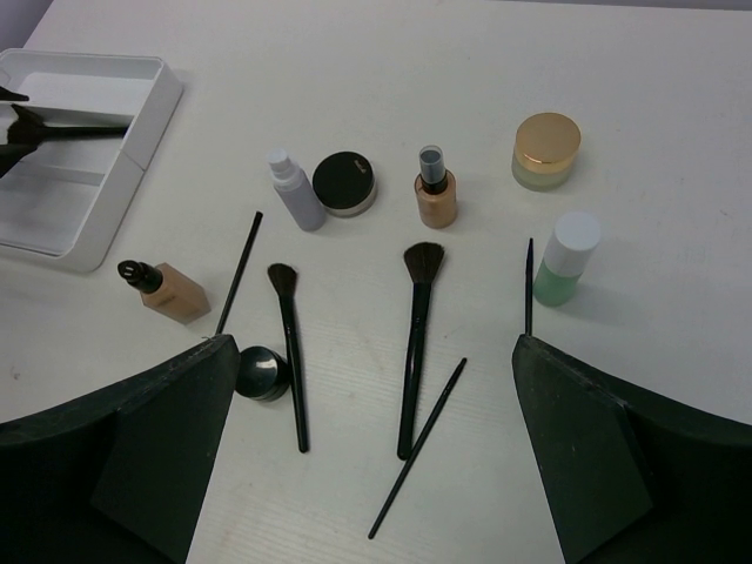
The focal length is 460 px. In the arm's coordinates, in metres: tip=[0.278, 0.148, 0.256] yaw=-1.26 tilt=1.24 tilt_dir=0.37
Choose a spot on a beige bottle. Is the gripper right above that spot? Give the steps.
Beige bottle: at (170, 290)
Spot straight below the gripper: (433, 418)
Gap right in the image ≈ -0.221 m
Gap up in the image ≈ 0.107 m
Image right, in the arm's axes = (cos(yaw), sin(yaw)) = (cos(-1.26), sin(-1.26)) = (0.306, -0.952)
Image up, in the arm's axes = (-sin(yaw), cos(yaw)) = (0.952, 0.306)
Move = gap right × image right + gap up × image up = -0.221 × (0.306, -0.952) + 0.107 × (0.952, 0.306) = (0.034, 0.243) m
Goal = tip + move = (0.278, 0.148) + (0.034, 0.243) = (0.312, 0.391) m
Length of the move = √(0.034² + 0.243²) = 0.245 m
Lined up (within 0.02 m)? 0.245 ≥ 0.02, so no
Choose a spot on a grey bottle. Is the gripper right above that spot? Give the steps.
Grey bottle: at (294, 192)
Spot straight below the gripper: (433, 418)
Gap right in the image ≈ -0.107 m
Gap up in the image ≈ 0.187 m
Image right, in the arm's axes = (cos(yaw), sin(yaw)) = (cos(-1.26), sin(-1.26)) = (0.306, -0.952)
Image up, in the arm's axes = (-sin(yaw), cos(yaw)) = (0.952, 0.306)
Move = gap right × image right + gap up × image up = -0.107 × (0.306, -0.952) + 0.187 × (0.952, 0.306) = (0.145, 0.159) m
Goal = tip + move = (0.278, 0.148) + (0.145, 0.159) = (0.423, 0.307) m
Length of the move = √(0.145² + 0.159²) = 0.215 m
Lined up (within 0.02 m)? 0.215 ≥ 0.02, so no
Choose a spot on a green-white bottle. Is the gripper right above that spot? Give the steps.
Green-white bottle: at (566, 257)
Spot straight below the gripper: (433, 418)
Gap right in the image ≈ 0.101 m
Gap up in the image ≈ 0.092 m
Image right, in the arm's axes = (cos(yaw), sin(yaw)) = (cos(-1.26), sin(-1.26)) = (0.306, -0.952)
Image up, in the arm's axes = (-sin(yaw), cos(yaw)) = (0.952, 0.306)
Move = gap right × image right + gap up × image up = 0.101 × (0.306, -0.952) + 0.092 × (0.952, 0.306) = (0.118, -0.068) m
Goal = tip + move = (0.278, 0.148) + (0.118, -0.068) = (0.396, 0.080) m
Length of the move = √(0.118² + (-0.068)²) = 0.136 m
Lined up (within 0.02 m)? 0.136 ≥ 0.02, so no
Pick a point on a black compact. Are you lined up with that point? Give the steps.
Black compact: at (347, 183)
Spot straight below the gripper: (433, 418)
Gap right in the image ≈ -0.071 m
Gap up in the image ≈ 0.219 m
Image right, in the arm's axes = (cos(yaw), sin(yaw)) = (cos(-1.26), sin(-1.26)) = (0.306, -0.952)
Image up, in the arm's axes = (-sin(yaw), cos(yaw)) = (0.952, 0.306)
Move = gap right × image right + gap up × image up = -0.071 × (0.306, -0.952) + 0.219 × (0.952, 0.306) = (0.187, 0.135) m
Goal = tip + move = (0.278, 0.148) + (0.187, 0.135) = (0.465, 0.283) m
Length of the move = √(0.187² + 0.135²) = 0.231 m
Lined up (within 0.02 m)? 0.231 ≥ 0.02, so no
